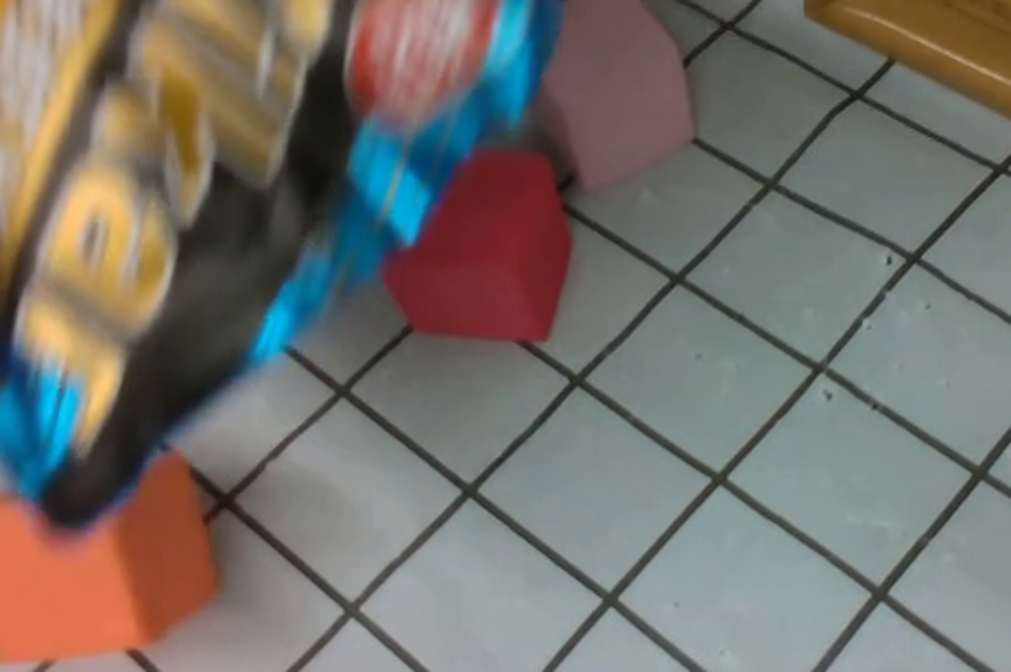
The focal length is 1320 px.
Input: Determine whether the pink block at (x=616, y=73) is narrower than 30 millimetres. Yes or no?
Output: no
Input: What's the distance from my viewpoint to the pink block at (x=616, y=73) (millimetres)? A rough figure will do. Write numbers in words.
Output: three hundred forty-three millimetres
Input: The red block at (x=483, y=247) and the orange block at (x=99, y=564): which one is nearer to the camera?
Output: the orange block
